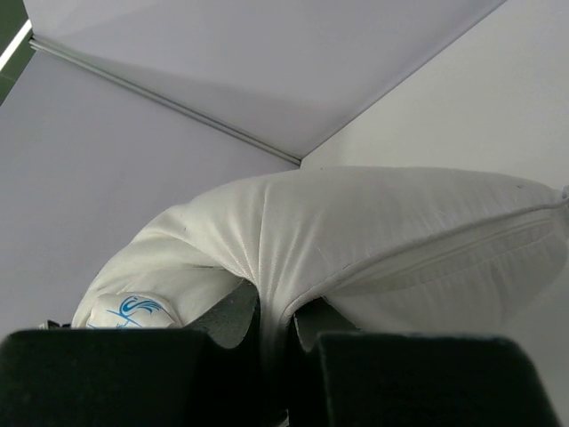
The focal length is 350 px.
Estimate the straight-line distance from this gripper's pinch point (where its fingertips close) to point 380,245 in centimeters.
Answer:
4.7

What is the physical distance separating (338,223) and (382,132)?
807 mm

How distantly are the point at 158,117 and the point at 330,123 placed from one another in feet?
1.94

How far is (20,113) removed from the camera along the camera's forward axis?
1.03 metres

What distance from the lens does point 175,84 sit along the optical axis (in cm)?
112.8

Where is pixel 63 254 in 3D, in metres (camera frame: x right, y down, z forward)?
(-0.643, 0.112, 1.005)

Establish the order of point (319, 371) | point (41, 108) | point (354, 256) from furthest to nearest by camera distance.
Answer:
point (41, 108) → point (354, 256) → point (319, 371)

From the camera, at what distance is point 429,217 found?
0.464ft

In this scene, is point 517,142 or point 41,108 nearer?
point 517,142

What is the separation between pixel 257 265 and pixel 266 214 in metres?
0.02

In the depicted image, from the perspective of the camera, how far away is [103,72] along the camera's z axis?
3.755 feet

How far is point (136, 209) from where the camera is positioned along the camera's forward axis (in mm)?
1112

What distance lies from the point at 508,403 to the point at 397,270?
104 millimetres

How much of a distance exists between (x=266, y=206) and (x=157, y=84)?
118.8cm

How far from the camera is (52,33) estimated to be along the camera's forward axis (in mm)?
1035

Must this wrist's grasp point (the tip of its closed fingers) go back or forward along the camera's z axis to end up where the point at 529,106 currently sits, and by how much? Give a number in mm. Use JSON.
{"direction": "forward", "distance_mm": 359}

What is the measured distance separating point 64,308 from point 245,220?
108.2 cm

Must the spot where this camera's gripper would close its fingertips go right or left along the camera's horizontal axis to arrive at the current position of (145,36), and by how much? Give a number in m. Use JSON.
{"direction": "left", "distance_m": 0.380}

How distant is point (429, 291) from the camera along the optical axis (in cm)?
15.0

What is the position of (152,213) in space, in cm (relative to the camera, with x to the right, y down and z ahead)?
(-42.9, -1.1, 113.1)

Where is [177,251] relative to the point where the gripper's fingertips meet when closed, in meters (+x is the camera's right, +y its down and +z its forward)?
(-0.046, -0.004, 0.014)

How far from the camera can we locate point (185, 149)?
3.997ft

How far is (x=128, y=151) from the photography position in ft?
3.73

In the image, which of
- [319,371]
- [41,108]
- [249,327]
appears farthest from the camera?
[41,108]

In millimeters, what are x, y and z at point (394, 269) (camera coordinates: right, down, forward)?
(41, 20, 130)

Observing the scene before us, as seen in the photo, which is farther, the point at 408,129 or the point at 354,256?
the point at 408,129
